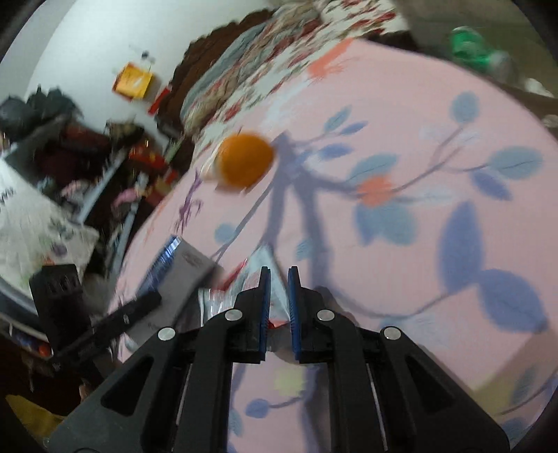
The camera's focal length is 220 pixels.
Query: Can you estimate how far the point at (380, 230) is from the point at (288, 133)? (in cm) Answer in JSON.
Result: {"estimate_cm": 19.0}
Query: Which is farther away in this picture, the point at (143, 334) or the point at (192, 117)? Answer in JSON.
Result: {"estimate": "point at (192, 117)"}
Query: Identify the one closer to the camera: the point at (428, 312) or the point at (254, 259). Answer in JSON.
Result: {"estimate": "point at (428, 312)"}
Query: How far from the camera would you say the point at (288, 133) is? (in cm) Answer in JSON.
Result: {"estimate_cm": 26.0}
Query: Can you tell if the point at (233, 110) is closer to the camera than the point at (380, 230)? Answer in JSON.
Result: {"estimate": false}
